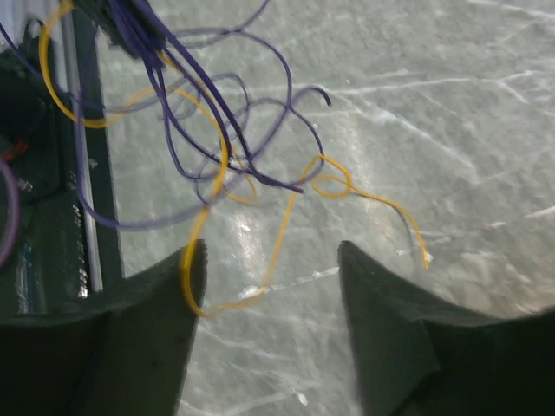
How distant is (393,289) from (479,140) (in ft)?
0.76

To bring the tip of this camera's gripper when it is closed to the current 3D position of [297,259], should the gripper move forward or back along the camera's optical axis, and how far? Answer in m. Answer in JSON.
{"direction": "forward", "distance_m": 0.129}

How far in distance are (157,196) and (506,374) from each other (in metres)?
0.31

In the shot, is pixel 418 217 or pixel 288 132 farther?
pixel 288 132

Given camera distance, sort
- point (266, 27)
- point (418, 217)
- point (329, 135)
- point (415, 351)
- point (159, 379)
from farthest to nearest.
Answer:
point (266, 27) > point (329, 135) > point (418, 217) > point (159, 379) > point (415, 351)

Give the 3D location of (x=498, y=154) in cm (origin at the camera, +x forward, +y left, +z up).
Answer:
(26.3, -16.7, 4.0)

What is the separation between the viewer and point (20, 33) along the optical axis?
0.41 m

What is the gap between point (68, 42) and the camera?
0.39 m

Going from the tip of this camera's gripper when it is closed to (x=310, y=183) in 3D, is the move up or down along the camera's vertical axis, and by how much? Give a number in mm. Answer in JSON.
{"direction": "up", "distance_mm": 38}

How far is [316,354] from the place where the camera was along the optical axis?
258 mm

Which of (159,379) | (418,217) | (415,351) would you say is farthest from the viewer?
(418,217)

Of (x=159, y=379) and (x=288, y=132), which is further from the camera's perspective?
(x=288, y=132)

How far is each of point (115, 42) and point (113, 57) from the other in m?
0.29

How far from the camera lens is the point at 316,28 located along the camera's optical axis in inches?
12.75

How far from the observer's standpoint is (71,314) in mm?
69

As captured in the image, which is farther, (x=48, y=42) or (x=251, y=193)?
(x=48, y=42)

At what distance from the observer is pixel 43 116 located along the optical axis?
35.7 cm

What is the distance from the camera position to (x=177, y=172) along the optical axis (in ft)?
1.05

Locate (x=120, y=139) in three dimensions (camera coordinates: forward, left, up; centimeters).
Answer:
(34.4, 16.6, 6.8)

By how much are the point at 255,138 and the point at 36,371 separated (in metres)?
0.27

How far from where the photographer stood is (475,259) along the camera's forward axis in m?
0.25

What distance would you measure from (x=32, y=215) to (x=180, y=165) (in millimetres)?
165

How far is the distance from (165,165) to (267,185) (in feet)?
0.34

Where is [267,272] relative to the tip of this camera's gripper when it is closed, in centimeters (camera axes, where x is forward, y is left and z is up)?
(13.2, 0.8, -3.6)

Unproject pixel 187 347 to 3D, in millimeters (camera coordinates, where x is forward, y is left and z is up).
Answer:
(123, 35, -51)

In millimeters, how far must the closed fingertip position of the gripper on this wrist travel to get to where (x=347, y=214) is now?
141

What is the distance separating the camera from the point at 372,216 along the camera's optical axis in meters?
0.27
